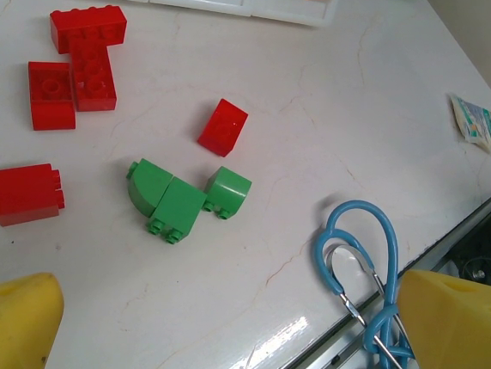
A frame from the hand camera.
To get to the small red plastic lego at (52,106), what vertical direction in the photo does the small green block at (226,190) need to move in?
up
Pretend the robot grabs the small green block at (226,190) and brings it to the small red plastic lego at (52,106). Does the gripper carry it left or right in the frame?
left
